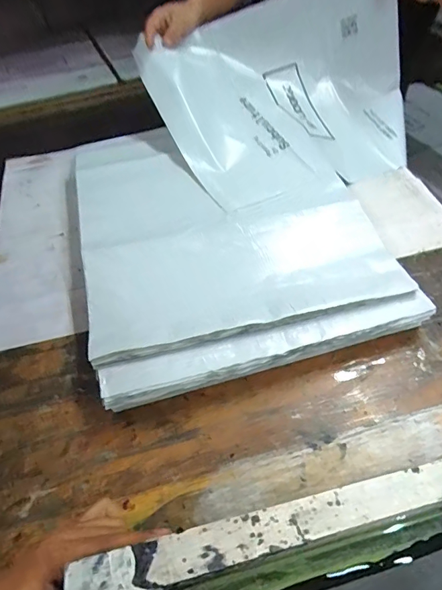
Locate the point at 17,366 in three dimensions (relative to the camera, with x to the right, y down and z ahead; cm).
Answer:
(-25.3, 9.0, 52.9)

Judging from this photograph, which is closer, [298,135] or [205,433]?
[205,433]

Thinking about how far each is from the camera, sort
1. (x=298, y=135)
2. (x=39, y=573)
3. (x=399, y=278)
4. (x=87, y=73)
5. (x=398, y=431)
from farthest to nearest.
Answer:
(x=87, y=73) > (x=298, y=135) > (x=399, y=278) > (x=398, y=431) > (x=39, y=573)

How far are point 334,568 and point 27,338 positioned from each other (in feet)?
1.443

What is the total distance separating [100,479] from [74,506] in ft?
0.111

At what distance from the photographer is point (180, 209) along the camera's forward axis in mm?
606

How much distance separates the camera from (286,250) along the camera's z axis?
578mm

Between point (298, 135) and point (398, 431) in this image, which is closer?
point (398, 431)

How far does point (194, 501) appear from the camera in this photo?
41.0cm

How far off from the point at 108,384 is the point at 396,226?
0.494 meters

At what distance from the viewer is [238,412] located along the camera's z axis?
47.2cm

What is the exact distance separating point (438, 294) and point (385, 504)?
342 millimetres

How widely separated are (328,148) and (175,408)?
613 millimetres

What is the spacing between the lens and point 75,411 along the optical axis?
48.2 cm

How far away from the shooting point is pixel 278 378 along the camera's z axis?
0.502 m

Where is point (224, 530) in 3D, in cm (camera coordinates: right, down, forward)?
(0.3, 17.8, 30.8)

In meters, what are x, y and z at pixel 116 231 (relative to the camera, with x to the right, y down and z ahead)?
(-0.144, -0.086, 0.594)

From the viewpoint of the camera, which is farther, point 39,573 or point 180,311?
point 180,311

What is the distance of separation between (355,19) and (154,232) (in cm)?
59.1

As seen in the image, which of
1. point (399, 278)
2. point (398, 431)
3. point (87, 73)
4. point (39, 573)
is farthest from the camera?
point (87, 73)

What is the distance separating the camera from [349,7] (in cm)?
80.4

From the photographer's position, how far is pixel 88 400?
19.29 inches

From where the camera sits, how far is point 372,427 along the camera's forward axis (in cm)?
45.1
